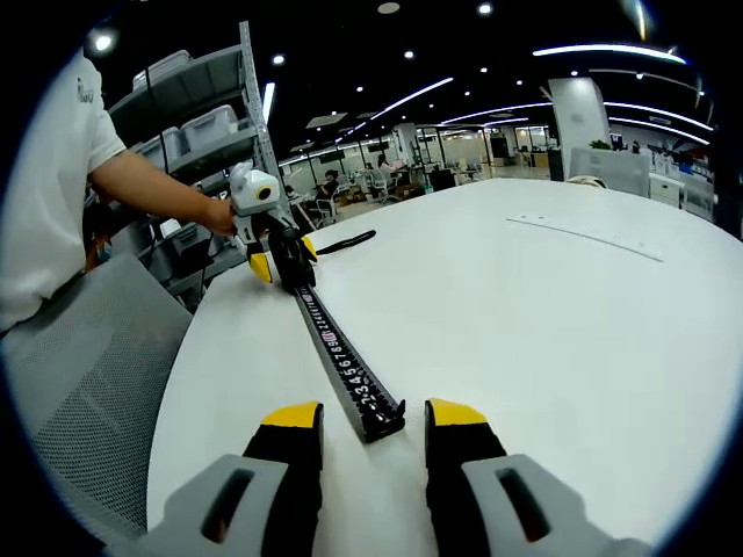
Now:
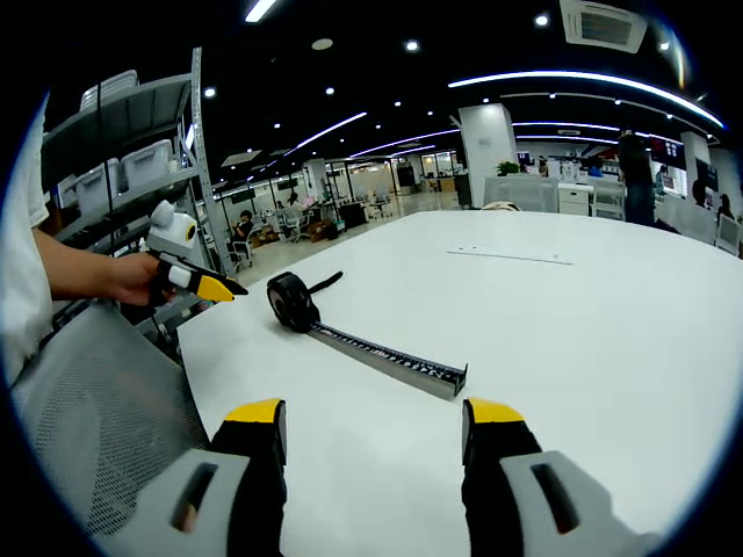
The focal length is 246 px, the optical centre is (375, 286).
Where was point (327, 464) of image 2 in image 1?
[210, 449]
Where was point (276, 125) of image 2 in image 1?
[359, 89]
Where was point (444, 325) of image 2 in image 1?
[445, 320]
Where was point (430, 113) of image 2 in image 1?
[519, 82]
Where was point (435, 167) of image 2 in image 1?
[529, 141]
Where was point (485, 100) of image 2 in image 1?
[574, 73]
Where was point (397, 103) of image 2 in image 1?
[483, 70]
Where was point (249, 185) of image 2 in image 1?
[337, 146]
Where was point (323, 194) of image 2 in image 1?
[412, 158]
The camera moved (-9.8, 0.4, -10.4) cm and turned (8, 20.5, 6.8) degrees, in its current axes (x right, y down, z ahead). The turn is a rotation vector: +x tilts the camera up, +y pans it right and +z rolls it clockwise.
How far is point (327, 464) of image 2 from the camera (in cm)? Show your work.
Same point in image 1: (210, 449)
Lens distortion: too large to triangulate
Depth by eye ~ 15.7 cm
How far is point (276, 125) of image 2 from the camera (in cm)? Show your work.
Same point in image 1: (359, 89)
Lens distortion: too large to triangulate
Depth by eye ~ 373.6 cm
